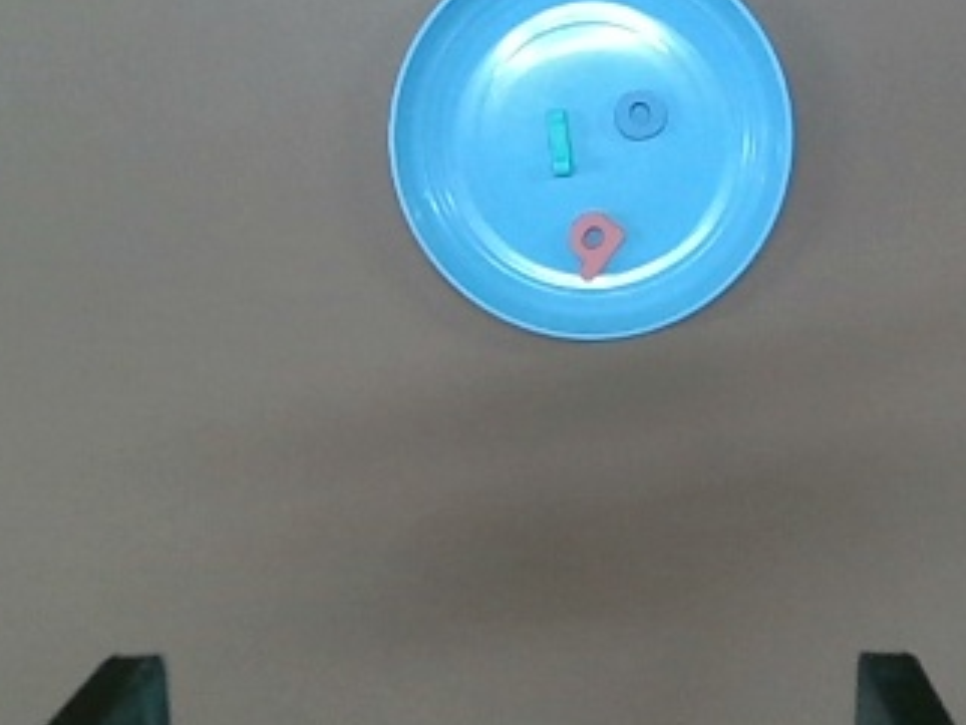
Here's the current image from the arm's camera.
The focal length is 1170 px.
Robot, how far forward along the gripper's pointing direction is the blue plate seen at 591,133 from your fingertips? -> 0.431 metres.
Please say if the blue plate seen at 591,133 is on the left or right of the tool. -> Right.
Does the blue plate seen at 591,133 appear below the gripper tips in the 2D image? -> No.
